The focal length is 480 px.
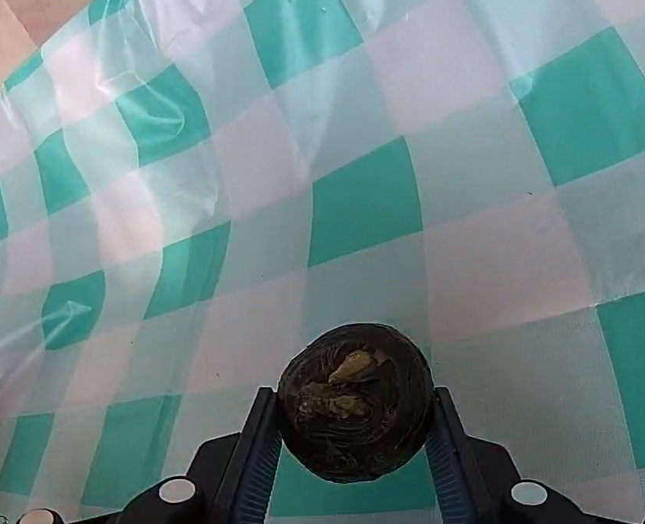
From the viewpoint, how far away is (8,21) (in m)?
0.632

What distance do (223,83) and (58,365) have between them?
0.702ft

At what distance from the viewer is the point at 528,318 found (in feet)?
0.472

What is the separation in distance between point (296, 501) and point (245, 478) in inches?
2.76

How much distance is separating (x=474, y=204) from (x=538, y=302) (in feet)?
0.184

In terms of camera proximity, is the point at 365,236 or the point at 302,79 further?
the point at 302,79

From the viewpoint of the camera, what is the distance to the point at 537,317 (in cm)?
14.2

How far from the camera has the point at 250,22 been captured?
0.246 m

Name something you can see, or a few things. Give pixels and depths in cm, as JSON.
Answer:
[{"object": "small dark wrinkled fruit", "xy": [354, 401], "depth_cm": 10.3}]

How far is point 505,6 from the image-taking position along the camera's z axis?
181 mm

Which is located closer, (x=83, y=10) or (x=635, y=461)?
(x=635, y=461)

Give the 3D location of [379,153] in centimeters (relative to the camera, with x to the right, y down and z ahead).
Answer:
(2.7, -5.3, 22.8)

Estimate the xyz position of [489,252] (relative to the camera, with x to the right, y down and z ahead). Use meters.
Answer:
(0.062, -0.004, 0.170)

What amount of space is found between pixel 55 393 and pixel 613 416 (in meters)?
0.298

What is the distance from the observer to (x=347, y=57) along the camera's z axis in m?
0.233

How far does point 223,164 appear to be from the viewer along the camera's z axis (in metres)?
0.280

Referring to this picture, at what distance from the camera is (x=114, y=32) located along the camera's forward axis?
26.6 cm

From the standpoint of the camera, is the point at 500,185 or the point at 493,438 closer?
the point at 493,438
